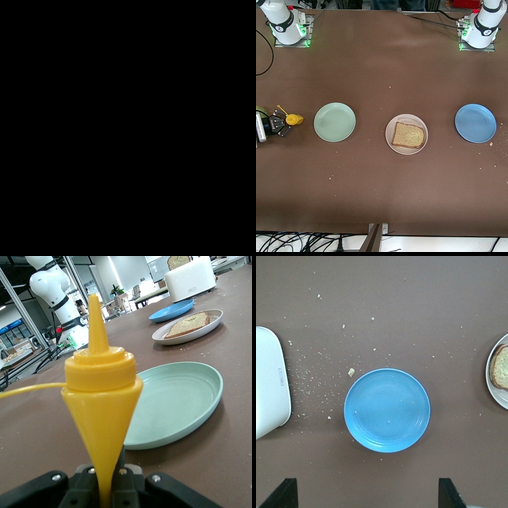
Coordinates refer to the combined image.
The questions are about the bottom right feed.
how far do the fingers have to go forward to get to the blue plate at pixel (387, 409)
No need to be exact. 16 inches
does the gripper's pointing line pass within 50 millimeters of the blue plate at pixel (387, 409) yes
